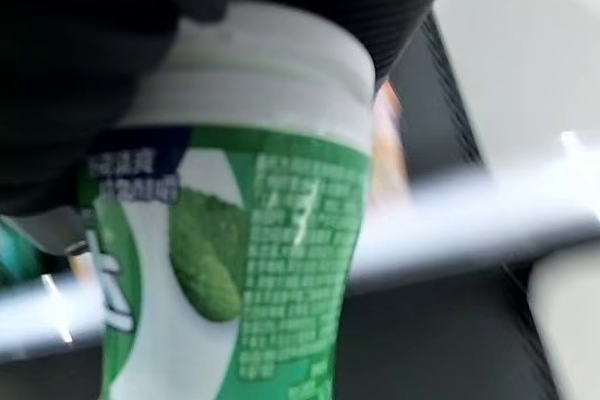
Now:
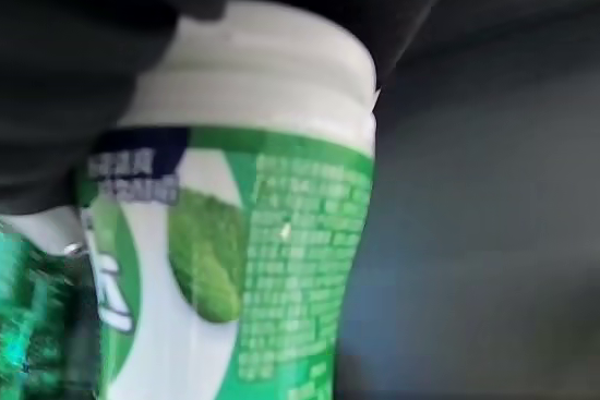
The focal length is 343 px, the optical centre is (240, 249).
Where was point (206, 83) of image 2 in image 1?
moved
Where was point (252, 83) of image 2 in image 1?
moved
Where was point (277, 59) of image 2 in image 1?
moved
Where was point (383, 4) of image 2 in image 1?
on the gripper
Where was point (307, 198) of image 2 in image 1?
moved
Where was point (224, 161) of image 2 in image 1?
moved
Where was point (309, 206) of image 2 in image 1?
moved
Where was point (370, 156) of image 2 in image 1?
on the gripper
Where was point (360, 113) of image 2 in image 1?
on the gripper
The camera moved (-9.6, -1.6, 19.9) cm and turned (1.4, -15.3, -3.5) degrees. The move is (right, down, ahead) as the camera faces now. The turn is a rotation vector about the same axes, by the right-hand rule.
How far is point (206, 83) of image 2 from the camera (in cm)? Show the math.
In image 1: it moved, so can't triangulate
Depth by eye ≈ 5.4 cm
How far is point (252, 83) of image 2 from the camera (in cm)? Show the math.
In image 1: it moved, so can't triangulate
Depth by eye ≈ 5.5 cm
